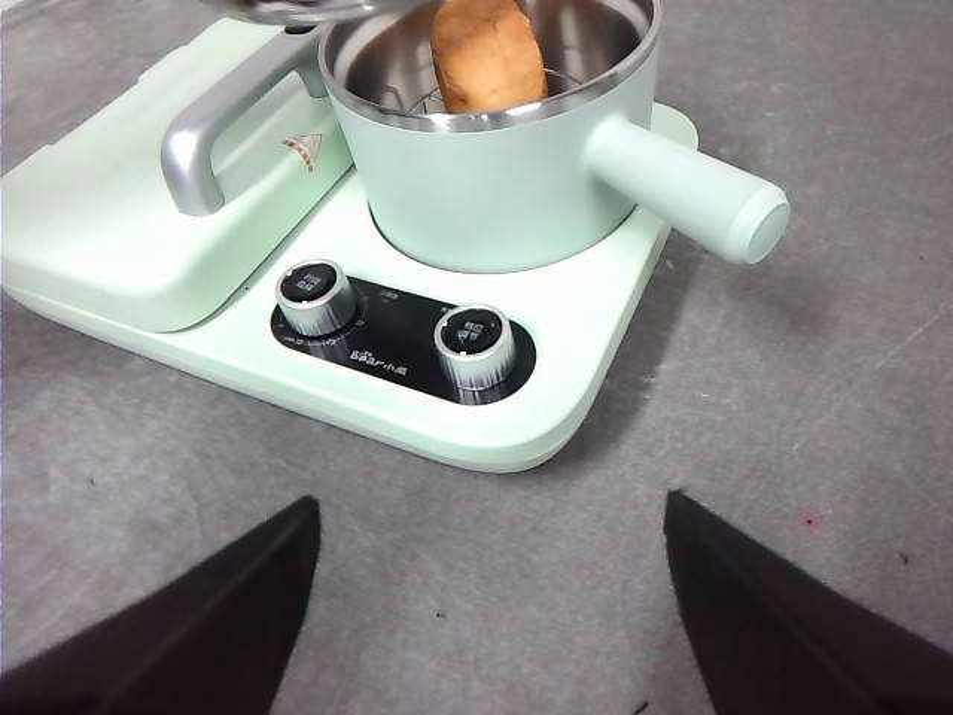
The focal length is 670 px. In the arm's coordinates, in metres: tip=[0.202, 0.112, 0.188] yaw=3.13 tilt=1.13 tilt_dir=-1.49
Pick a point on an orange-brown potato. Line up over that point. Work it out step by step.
Orange-brown potato: pixel (487, 55)
Going straight down, the gripper lands: below the picture
Offset right in the picture ~ -0.007 m
Offset up in the picture ~ 0.250 m
Picture right, in the arm's axes = (cos(yaw), sin(yaw)) = (cos(3.13), sin(3.13)) = (-1.000, 0.012)
Picture up, in the arm's axes = (-sin(yaw), cos(yaw)) = (-0.012, -1.000)
Move = offset right * picture right + offset up * picture up = -0.007 * (-1.000, 0.012) + 0.250 * (-0.012, -1.000) = (0.004, -0.250) m
Target = tip + move = (0.202, 0.112) + (0.004, -0.250) = (0.206, -0.138) m
Length of the move = sqrt(0.004**2 + (-0.250)**2) = 0.250 m
Already lined up (within 0.02 m)? 0.250 >= 0.02, so no
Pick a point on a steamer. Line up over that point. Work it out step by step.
Steamer: pixel (499, 166)
Going straight down, the gripper lands: below the picture
Offset right in the picture ~ -0.005 m
Offset up in the picture ~ 0.188 m
Picture right, in the arm's axes = (cos(yaw), sin(yaw)) = (cos(3.13), sin(3.13)) = (-1.000, 0.012)
Picture up, in the arm's axes = (-sin(yaw), cos(yaw)) = (-0.012, -1.000)
Move = offset right * picture right + offset up * picture up = -0.005 * (-1.000, 0.012) + 0.188 * (-0.012, -1.000) = (0.003, -0.188) m
Target = tip + move = (0.202, 0.112) + (0.003, -0.188) = (0.205, -0.076) m
Length of the move = sqrt(0.003**2 + (-0.188)**2) = 0.188 m
Already lined up (within 0.02 m)? 0.188 >= 0.02, so no
